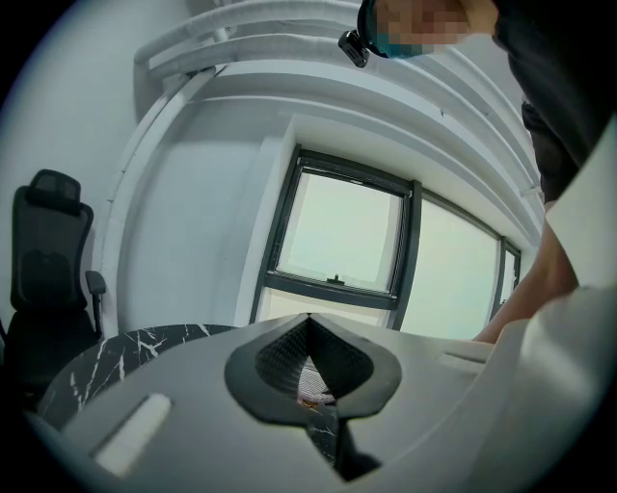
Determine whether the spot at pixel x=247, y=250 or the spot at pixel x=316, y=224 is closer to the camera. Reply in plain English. I'd say the spot at pixel x=247, y=250.
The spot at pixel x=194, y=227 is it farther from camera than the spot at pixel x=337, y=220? No
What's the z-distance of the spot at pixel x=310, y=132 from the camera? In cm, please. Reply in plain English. Depth: 76 cm.
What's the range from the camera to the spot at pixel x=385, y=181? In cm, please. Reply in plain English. Estimated at 91 cm.
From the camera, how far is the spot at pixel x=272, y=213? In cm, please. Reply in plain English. The spot at pixel x=272, y=213 sits about 80 cm away.
